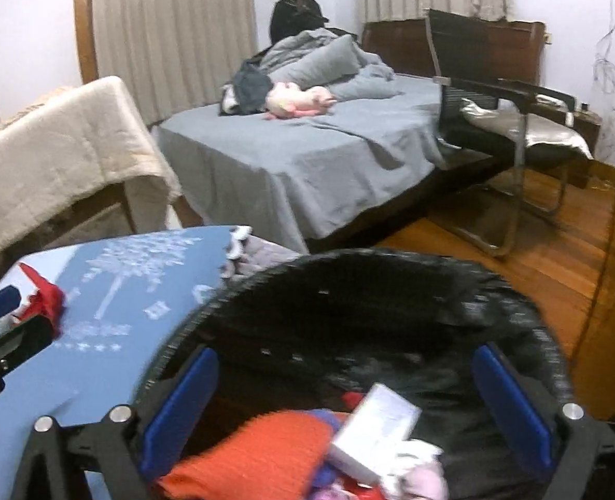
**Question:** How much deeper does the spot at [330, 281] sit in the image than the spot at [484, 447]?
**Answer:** Around 129 millimeters deeper.

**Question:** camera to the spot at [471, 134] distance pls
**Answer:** About 1016 millimeters from the camera.

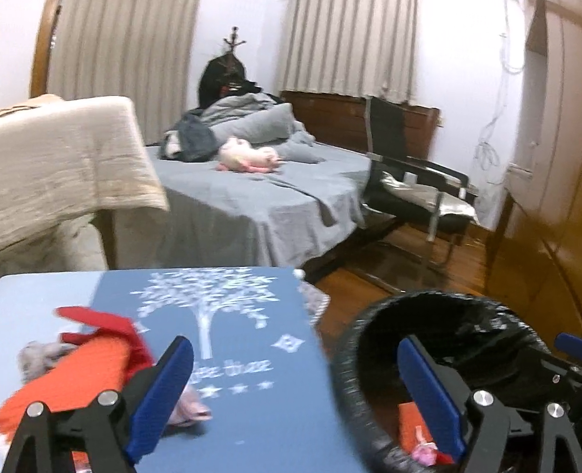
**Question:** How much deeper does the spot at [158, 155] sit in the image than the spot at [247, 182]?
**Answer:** Around 539 millimeters deeper.

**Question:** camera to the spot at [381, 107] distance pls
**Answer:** About 1340 millimeters from the camera.

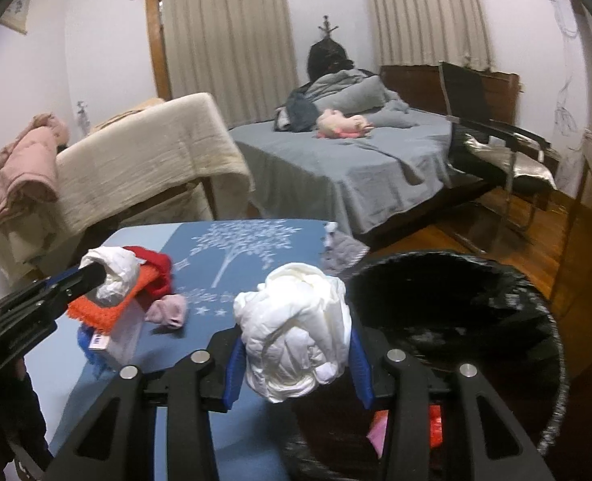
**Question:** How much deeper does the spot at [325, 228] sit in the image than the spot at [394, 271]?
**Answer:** Around 135 millimeters deeper.

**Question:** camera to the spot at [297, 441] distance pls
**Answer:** About 149 millimeters from the camera.

